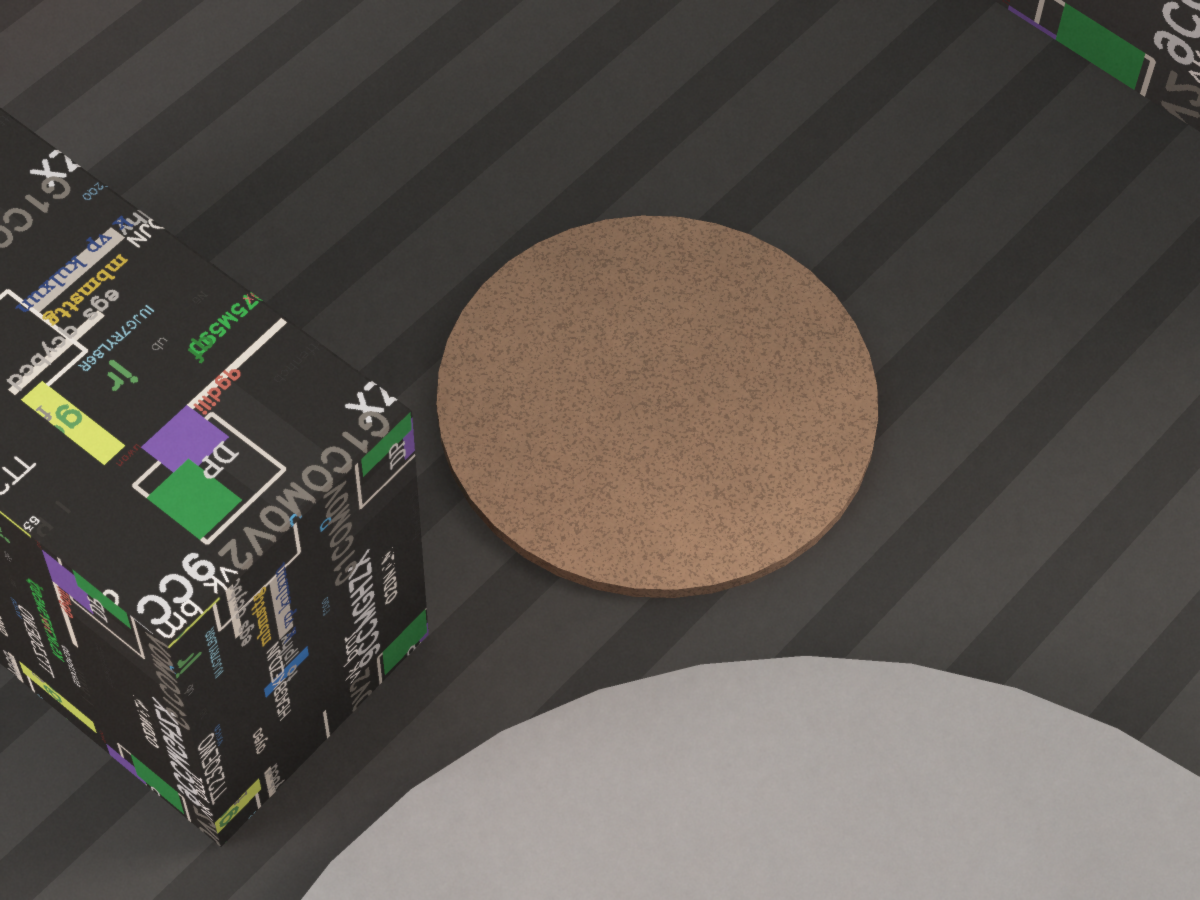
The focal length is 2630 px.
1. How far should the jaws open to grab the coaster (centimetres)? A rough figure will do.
approx. 10 centimetres
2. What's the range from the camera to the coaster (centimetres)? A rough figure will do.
approx. 62 centimetres
